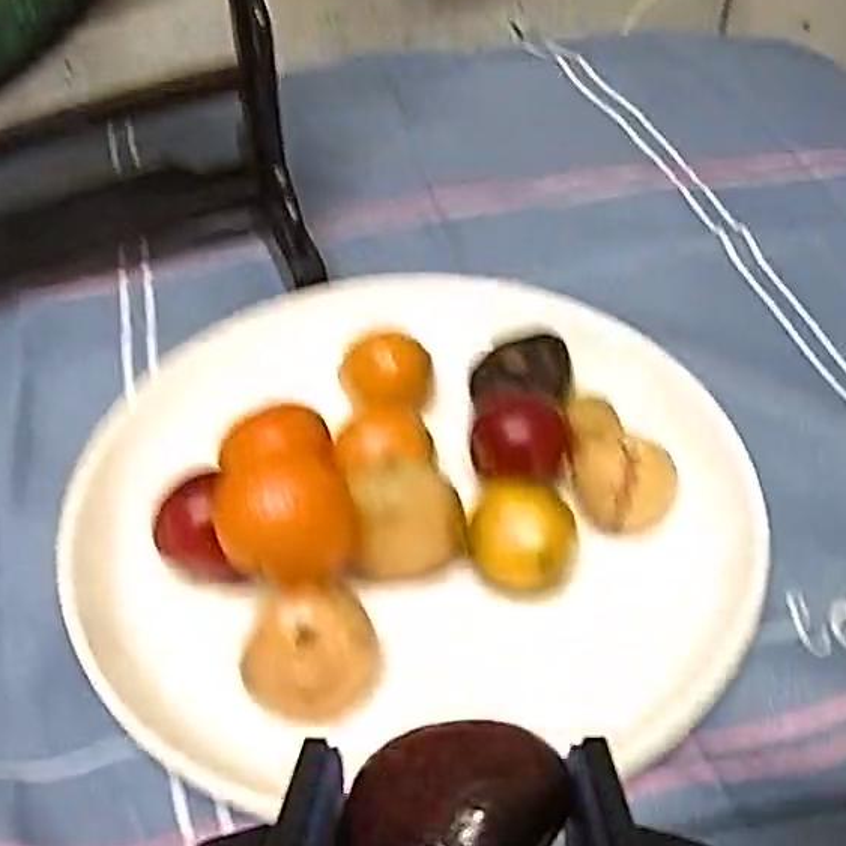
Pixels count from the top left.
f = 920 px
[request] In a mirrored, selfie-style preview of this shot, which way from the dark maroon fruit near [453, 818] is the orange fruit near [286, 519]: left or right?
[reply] right
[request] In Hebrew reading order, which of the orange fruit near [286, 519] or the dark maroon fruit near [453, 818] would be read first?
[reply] the dark maroon fruit
